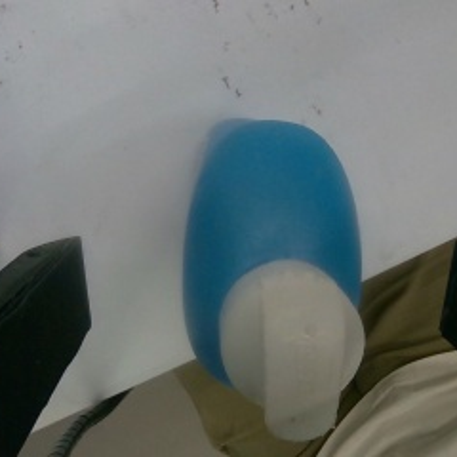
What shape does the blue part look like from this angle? It looks like a rounded oval.
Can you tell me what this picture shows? A blue bottle with a whitish pump top sits near the edge of a white surface, with dark gripper fingers at the sides and brownish fabric below.
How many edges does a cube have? A cube has 12 edges.
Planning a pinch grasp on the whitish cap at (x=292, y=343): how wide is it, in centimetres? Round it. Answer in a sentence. To grasp the whitish cap at (x=292, y=343), the gripper must open about 3 cm.
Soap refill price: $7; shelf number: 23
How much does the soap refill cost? The soap refill costs $7.
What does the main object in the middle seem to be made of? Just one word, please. Plastic
